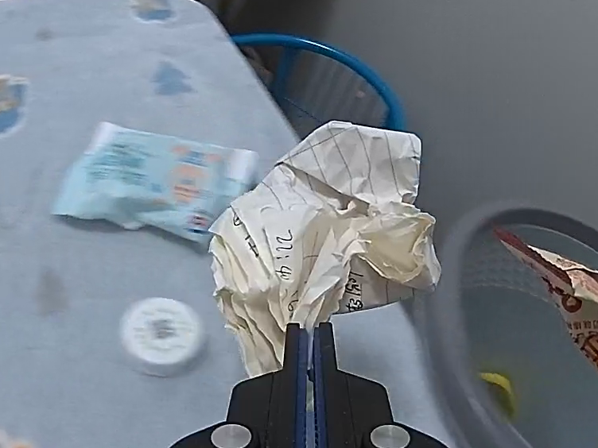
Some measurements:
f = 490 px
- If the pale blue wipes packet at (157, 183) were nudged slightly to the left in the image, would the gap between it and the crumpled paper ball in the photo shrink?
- No
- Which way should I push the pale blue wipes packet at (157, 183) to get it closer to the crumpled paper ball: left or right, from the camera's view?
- Right
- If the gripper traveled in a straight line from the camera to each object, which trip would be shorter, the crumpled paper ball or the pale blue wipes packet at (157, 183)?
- The crumpled paper ball
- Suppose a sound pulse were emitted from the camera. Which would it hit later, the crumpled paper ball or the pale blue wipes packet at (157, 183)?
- The pale blue wipes packet
